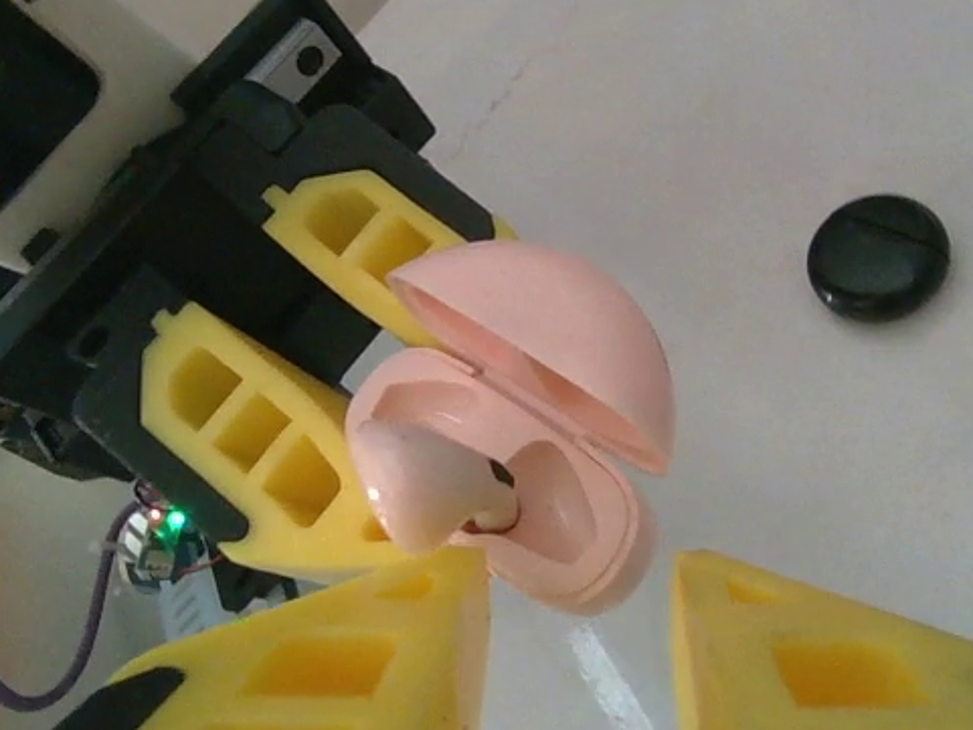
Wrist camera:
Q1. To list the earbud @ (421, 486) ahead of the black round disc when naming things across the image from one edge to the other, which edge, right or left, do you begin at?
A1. left

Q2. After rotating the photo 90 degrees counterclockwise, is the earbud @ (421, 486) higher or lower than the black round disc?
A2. lower

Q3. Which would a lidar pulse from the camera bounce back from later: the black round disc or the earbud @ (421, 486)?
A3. the black round disc

